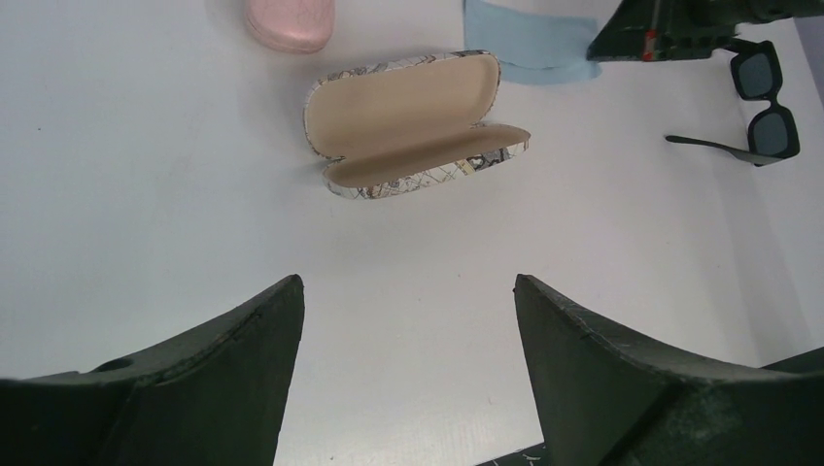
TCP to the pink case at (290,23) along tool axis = 21.1cm.
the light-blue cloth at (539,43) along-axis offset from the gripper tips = 32.1cm.
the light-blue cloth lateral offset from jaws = Right 12.5cm.
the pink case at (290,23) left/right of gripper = Left.
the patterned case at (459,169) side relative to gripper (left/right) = Right.
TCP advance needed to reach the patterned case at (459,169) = 13.1cm.
